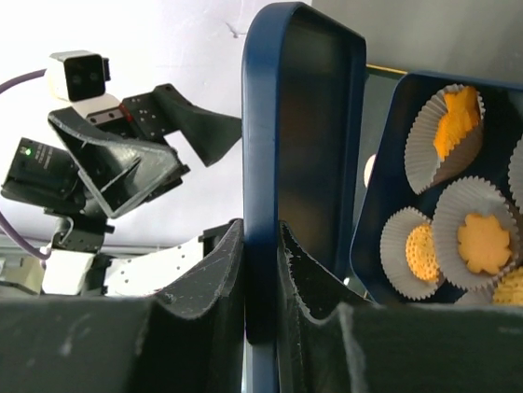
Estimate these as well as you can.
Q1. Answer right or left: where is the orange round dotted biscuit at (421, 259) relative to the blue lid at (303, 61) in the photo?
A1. Right.

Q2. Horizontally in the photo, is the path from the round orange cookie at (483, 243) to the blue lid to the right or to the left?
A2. Left.

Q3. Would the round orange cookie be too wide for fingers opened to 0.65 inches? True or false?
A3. True.

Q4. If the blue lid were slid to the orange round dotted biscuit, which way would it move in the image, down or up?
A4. Down.

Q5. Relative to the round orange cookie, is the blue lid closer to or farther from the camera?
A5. Closer.

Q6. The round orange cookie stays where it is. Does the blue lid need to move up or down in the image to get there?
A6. Down.

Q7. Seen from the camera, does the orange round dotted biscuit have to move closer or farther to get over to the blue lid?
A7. Closer.

